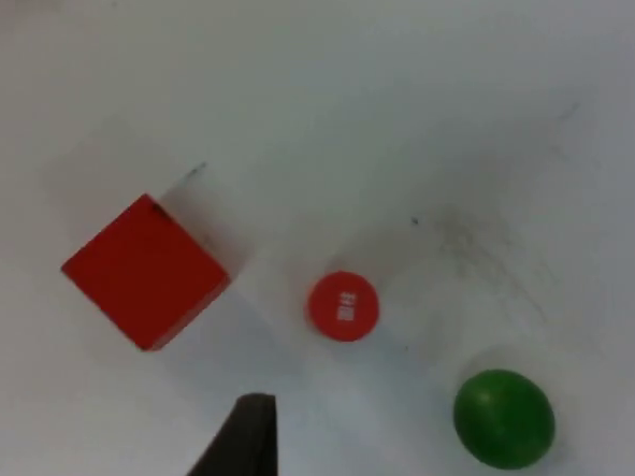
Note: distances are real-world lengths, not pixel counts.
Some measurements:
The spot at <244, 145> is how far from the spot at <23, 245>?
11.5 cm.
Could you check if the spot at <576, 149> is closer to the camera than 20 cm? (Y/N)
N.
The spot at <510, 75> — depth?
34.8 cm.
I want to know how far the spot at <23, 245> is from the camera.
30.8 cm.
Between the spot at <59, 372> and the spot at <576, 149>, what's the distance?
27.8 cm.
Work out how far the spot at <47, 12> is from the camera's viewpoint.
32.8 cm.
